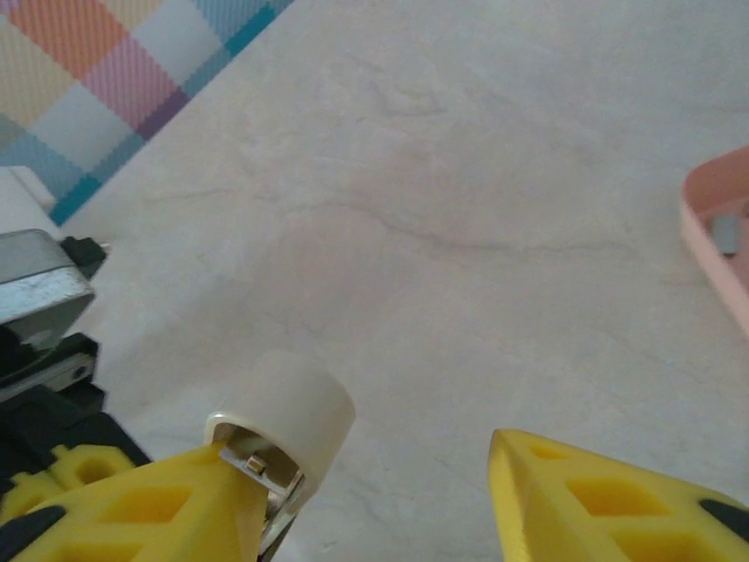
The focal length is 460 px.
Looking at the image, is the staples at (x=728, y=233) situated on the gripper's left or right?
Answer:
Right.
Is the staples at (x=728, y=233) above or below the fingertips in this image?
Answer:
Above.
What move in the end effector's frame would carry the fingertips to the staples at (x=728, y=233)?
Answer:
8.5 inches right, 0.9 inches down and 7.6 inches forward.
